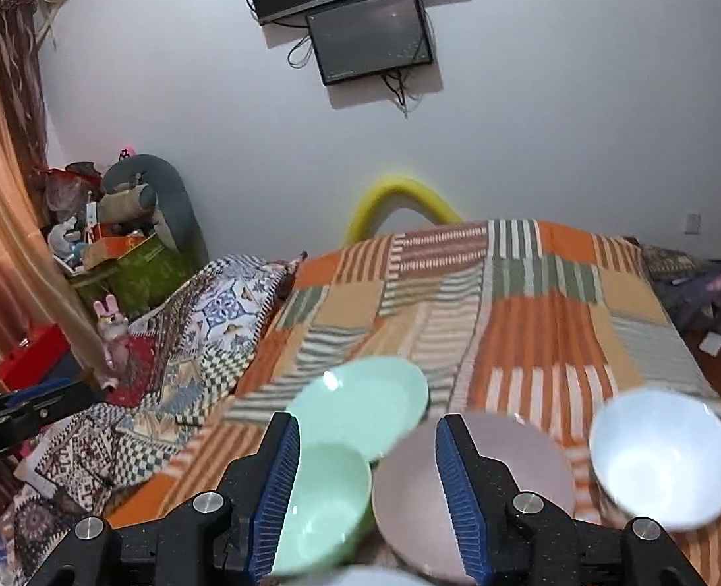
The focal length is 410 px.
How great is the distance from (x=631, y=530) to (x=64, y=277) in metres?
2.002

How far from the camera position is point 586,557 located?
58 millimetres

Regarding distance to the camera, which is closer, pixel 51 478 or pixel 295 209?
pixel 51 478

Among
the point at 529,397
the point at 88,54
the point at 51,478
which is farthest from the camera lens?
the point at 88,54

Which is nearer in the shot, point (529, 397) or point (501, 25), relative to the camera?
point (529, 397)

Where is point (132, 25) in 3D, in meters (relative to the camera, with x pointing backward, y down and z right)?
(-1.344, -1.249, -1.027)

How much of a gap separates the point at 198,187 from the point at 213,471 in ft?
5.065

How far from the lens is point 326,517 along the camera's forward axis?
0.342 metres

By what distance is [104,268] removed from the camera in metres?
1.426

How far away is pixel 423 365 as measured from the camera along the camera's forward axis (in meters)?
0.520

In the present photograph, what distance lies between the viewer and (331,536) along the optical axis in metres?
0.320

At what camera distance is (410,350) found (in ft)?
1.853

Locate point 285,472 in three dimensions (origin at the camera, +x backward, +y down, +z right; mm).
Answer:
(-94, 45, -19)

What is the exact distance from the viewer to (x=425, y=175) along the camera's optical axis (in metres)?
1.499

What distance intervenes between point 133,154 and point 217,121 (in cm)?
50.7

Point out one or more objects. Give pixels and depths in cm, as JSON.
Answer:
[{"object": "pink plate", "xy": [537, 467], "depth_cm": 29.3}, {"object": "green plate", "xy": [363, 399], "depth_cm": 48.3}, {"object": "orange patchwork bed cover", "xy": [541, 313], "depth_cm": 54.4}, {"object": "patterned quilt", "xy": [165, 379], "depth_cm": 85.5}, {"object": "green bowl", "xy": [323, 511], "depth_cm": 35.0}, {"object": "white bowl", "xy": [663, 465], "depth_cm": 27.0}]

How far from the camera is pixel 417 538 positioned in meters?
0.274

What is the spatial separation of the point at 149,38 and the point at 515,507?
79.21 inches
